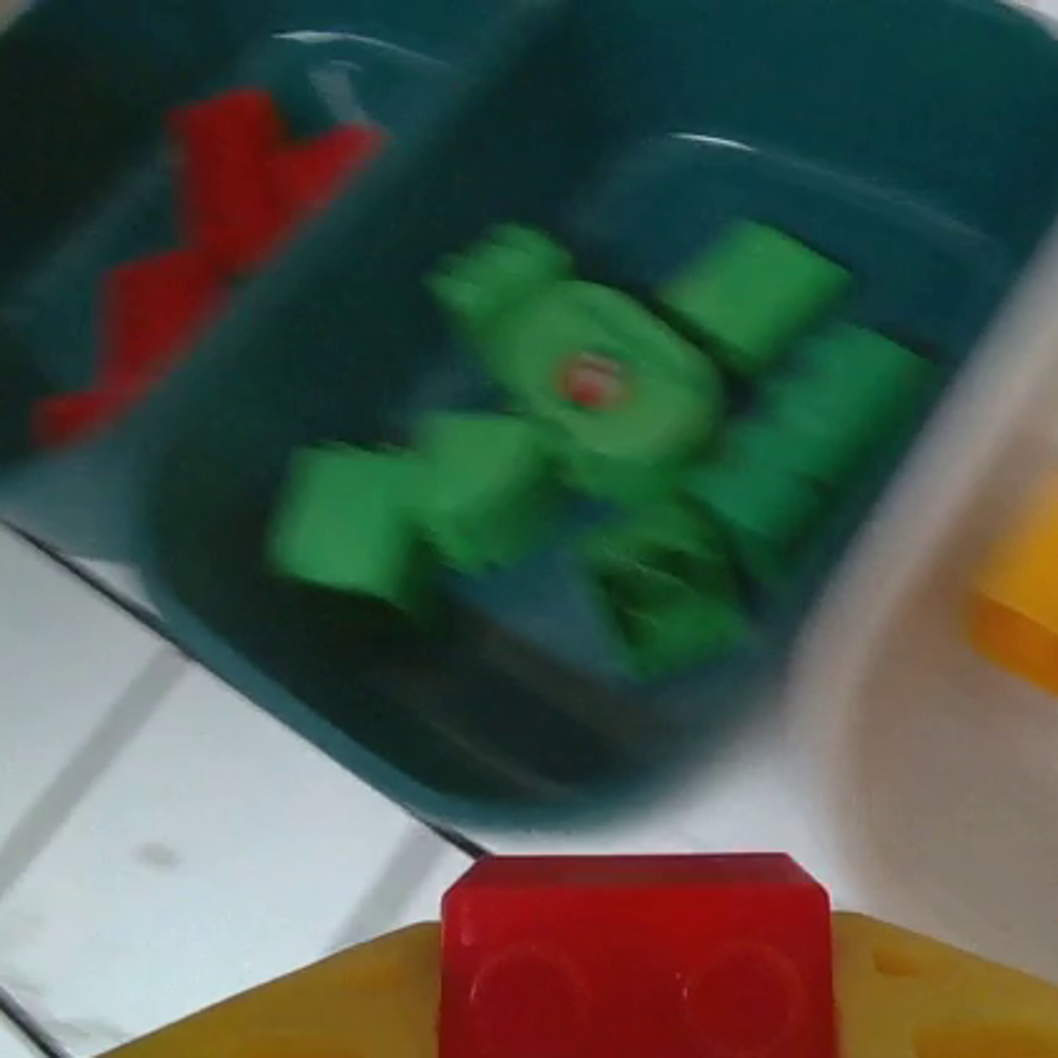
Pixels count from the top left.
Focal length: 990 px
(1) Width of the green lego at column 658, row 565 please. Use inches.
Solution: Approx. 1.3 inches.
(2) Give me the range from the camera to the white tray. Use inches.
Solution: Approx. 9.0 inches.
